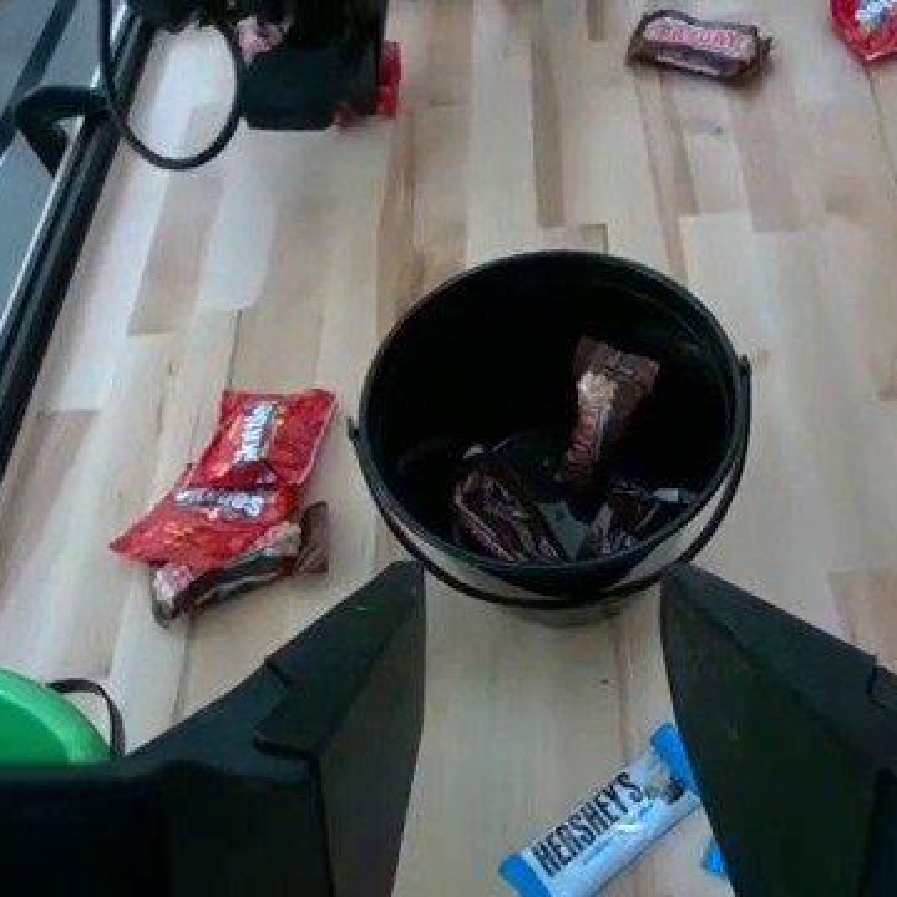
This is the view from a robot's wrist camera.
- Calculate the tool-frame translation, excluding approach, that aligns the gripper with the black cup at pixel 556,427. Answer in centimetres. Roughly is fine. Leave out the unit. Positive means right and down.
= 3, 7
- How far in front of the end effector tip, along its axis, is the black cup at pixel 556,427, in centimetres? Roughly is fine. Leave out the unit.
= 29
